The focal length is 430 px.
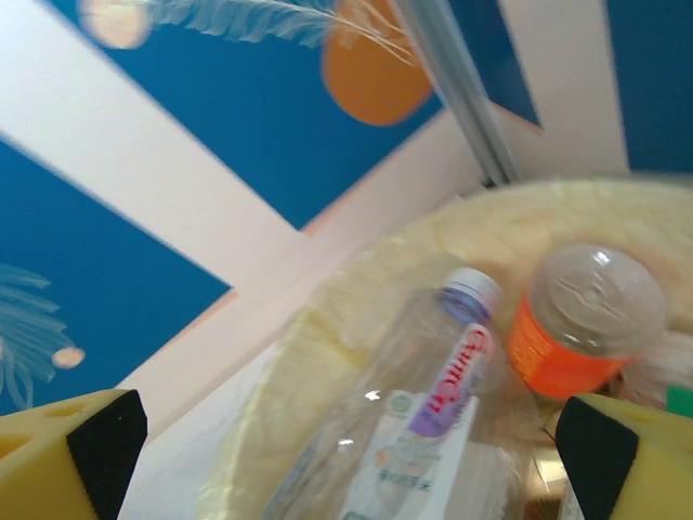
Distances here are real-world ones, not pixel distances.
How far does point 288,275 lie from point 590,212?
47.4 cm

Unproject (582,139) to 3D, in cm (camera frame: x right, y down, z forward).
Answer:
(21.6, -11.0, 38.4)

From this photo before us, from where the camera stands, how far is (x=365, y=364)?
0.272m

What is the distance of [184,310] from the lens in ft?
1.965

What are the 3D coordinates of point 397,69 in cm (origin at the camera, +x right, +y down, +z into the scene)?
(6.2, -22.1, 49.3)

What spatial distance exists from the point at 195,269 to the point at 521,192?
1.513 feet

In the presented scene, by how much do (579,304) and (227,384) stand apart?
0.614m

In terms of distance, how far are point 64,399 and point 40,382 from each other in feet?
0.154

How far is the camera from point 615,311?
0.181m

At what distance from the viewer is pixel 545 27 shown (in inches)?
12.45

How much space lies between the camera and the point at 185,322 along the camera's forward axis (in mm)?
612

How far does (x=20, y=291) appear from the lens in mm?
501

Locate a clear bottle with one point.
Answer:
(432, 411)

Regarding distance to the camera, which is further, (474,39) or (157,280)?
(157,280)

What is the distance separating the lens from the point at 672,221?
0.556ft

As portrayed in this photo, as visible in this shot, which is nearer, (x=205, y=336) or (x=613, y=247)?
(x=613, y=247)

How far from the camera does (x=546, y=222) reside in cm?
21.1
